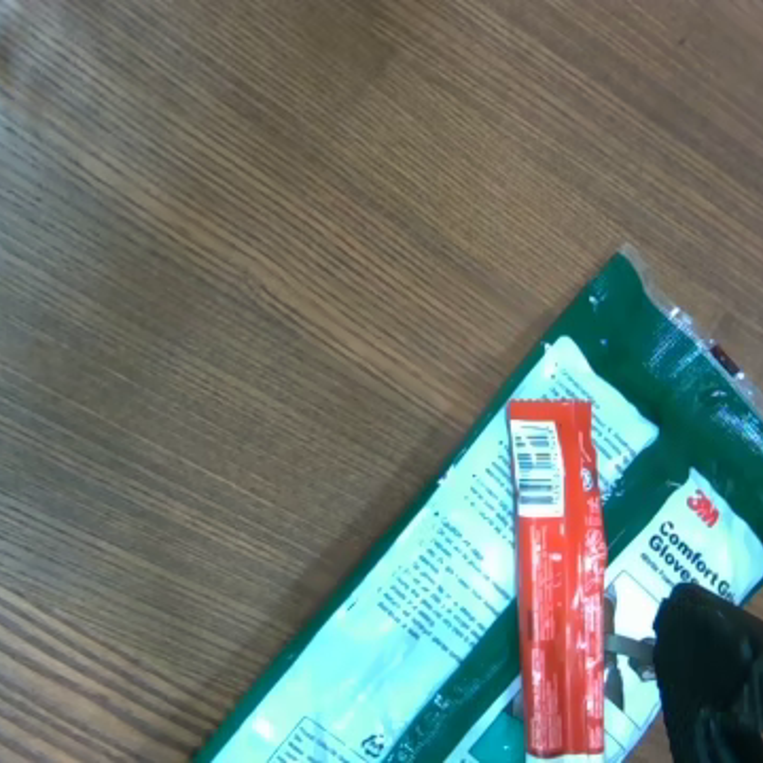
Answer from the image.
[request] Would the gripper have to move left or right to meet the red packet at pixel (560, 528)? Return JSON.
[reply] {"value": "right"}
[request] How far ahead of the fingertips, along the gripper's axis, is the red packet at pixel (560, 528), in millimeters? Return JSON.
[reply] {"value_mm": 113}
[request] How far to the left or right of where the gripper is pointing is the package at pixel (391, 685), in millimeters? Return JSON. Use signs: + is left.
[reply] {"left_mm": -29}
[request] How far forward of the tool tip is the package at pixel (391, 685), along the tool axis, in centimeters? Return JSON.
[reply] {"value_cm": 9.3}
